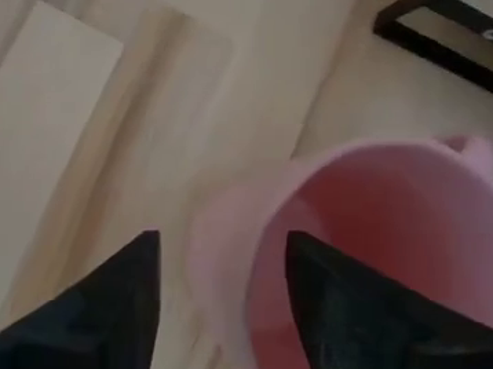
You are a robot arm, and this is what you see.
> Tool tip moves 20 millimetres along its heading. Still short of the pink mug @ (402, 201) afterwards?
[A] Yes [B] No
A
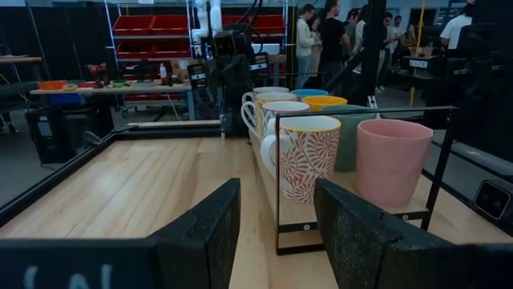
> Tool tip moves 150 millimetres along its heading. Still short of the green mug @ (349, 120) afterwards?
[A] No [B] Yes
B
